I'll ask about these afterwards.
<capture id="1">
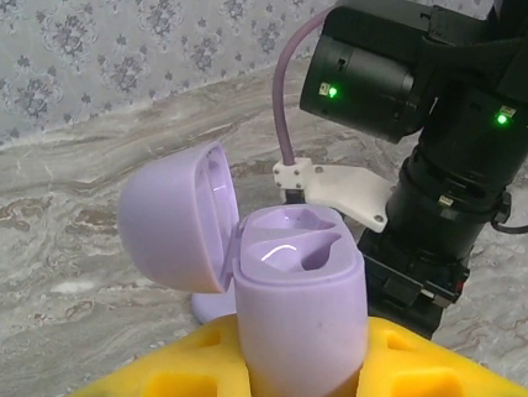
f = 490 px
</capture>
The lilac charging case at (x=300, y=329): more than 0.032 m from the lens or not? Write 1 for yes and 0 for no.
1
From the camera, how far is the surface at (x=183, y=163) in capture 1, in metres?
0.08 m.
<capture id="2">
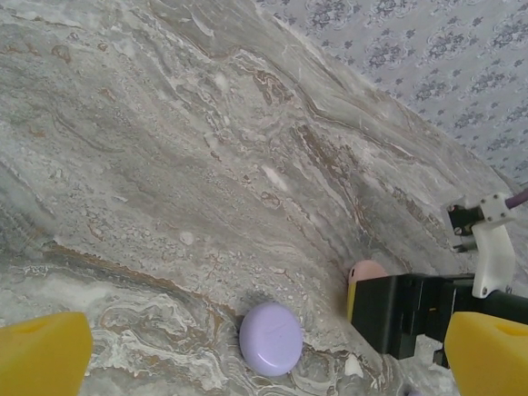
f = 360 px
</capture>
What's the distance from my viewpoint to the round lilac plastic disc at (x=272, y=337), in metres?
0.25 m.
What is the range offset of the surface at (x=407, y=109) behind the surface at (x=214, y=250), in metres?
0.32 m.
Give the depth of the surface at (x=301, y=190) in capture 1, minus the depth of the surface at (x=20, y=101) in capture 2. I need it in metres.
0.08 m.
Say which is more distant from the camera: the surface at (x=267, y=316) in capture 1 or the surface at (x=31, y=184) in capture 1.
The surface at (x=31, y=184) in capture 1.
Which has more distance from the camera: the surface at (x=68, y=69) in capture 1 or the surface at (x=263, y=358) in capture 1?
The surface at (x=68, y=69) in capture 1.
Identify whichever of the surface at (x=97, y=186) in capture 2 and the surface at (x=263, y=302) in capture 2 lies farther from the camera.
The surface at (x=263, y=302) in capture 2.
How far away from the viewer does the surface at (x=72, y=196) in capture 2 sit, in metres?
0.23 m.
